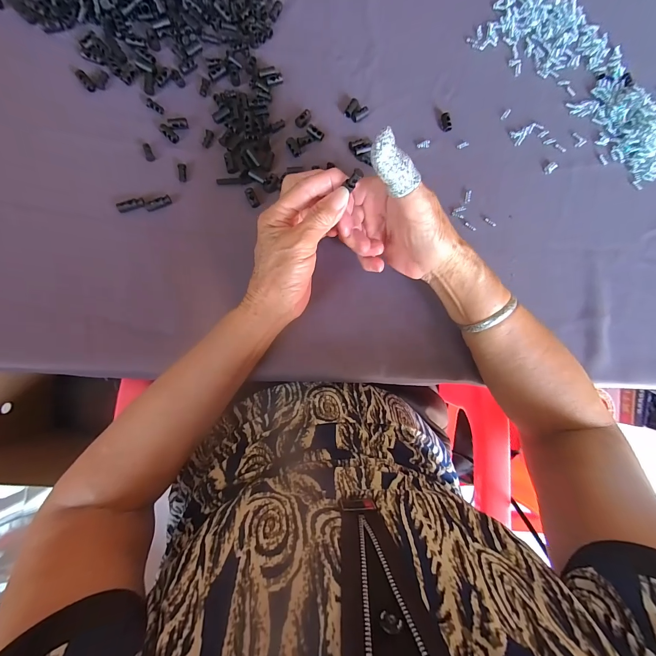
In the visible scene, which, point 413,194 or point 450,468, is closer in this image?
point 413,194

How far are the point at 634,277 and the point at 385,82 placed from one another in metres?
0.37

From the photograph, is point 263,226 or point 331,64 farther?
point 331,64

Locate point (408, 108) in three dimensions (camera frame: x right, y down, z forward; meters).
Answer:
(0.092, -0.250, 0.344)

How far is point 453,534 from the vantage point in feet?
0.69

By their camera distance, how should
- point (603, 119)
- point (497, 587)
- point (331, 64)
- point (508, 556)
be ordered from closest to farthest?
point (497, 587) → point (508, 556) → point (331, 64) → point (603, 119)

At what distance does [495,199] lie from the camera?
0.35 m

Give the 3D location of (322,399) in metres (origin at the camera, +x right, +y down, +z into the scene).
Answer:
(-0.006, 0.074, 0.314)

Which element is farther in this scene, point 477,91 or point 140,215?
point 477,91

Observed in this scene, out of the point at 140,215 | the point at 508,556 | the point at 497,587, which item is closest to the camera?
the point at 497,587

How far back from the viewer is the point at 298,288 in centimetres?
24.9

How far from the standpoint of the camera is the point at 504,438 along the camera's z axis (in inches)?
13.93

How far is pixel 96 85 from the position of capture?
0.30m

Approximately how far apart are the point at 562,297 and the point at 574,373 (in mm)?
127

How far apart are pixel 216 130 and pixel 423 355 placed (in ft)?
1.05

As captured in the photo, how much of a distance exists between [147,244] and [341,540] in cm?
30.7

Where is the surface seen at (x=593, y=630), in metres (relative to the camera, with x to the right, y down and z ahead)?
(0.143, 0.163, 0.163)

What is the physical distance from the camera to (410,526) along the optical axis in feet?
0.69

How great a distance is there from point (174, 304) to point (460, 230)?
32.0 centimetres

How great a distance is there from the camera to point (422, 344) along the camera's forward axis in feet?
1.06

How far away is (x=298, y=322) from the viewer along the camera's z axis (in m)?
0.32

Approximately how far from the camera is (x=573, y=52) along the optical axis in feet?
1.23

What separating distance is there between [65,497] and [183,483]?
0.371 ft
